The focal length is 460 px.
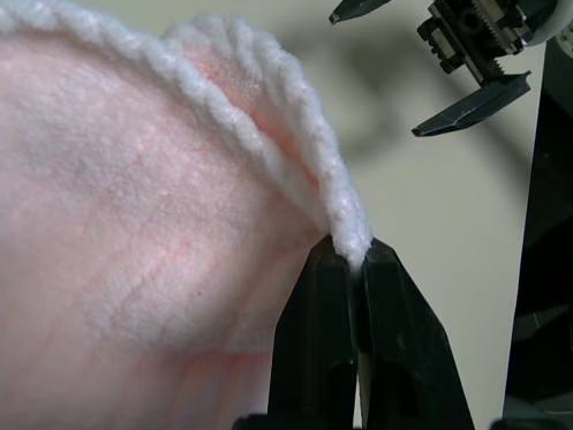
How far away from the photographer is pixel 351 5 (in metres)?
0.227

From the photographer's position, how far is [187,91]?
185 millimetres

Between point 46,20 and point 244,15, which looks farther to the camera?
point 244,15

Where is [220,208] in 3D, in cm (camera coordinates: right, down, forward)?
(-2.7, -0.3, 19.1)

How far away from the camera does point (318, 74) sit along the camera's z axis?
12.86 inches

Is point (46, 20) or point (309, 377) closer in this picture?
point (309, 377)

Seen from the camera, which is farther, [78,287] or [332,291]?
[78,287]

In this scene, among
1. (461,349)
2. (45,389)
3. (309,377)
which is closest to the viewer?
(309,377)

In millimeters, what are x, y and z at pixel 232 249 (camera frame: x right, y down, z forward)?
(-22, 14, 188)

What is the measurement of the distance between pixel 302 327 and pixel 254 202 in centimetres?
9.2

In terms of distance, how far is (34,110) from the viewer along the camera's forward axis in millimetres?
186

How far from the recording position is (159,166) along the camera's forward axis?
0.190 meters

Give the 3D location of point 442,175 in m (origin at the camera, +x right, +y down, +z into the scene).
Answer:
(0.119, -0.030, 0.343)

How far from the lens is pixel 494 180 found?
0.375 metres

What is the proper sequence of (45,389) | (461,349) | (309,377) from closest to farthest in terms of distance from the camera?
(309,377) → (45,389) → (461,349)

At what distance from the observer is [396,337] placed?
0.101 m

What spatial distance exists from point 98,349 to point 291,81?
0.412ft

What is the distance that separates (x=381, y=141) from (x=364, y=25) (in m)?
0.122

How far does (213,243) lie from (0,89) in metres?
0.106

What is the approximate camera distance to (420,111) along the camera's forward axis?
367 mm

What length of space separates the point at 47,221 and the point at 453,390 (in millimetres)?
164

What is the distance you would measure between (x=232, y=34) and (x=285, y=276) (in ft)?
0.340

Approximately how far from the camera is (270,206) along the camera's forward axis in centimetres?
18.7
